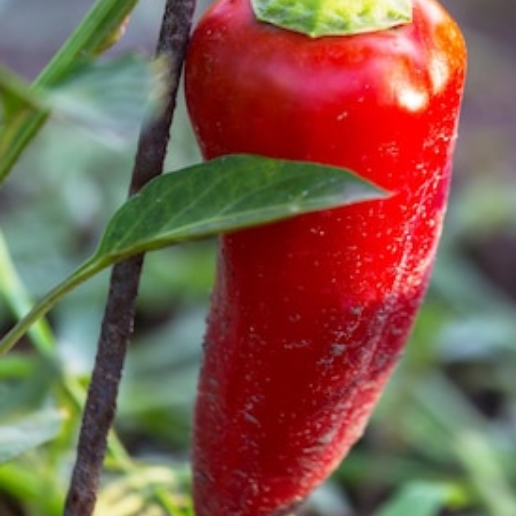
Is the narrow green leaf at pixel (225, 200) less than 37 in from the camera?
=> yes
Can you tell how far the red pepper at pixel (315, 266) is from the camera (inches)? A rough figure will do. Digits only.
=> 16
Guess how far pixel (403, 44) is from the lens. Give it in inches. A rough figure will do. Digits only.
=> 16
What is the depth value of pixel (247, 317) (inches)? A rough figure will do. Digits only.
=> 16
